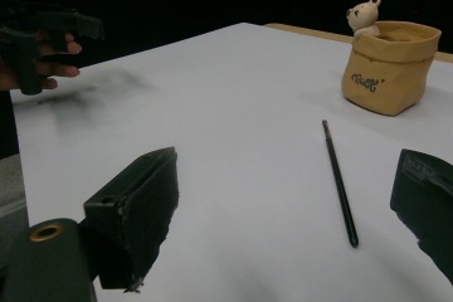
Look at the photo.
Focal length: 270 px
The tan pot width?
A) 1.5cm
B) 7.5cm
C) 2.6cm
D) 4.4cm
B
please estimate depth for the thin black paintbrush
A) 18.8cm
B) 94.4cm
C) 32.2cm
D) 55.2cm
A
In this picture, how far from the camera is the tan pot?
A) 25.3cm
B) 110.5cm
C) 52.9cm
A
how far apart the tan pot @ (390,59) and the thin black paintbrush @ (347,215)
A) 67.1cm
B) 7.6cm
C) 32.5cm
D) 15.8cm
D
